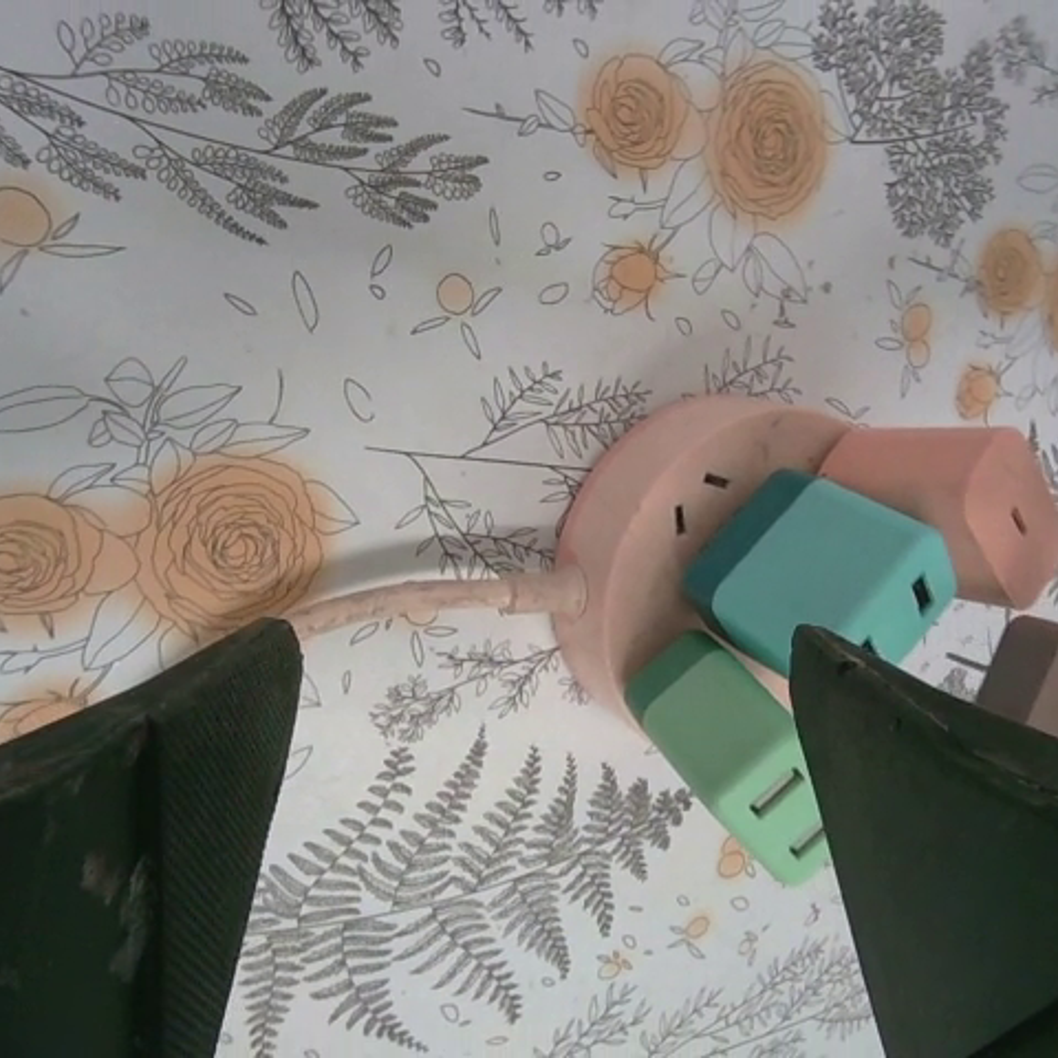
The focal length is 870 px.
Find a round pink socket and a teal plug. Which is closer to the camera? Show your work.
Round pink socket: pixel (691, 463), depth: about 20.8 cm
Teal plug: pixel (814, 552), depth: about 18.6 cm
Comparison: 18.6 < 20.8
Answer: teal plug
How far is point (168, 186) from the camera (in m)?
0.173
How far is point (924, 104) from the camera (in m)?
0.250
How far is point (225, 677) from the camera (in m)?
0.115
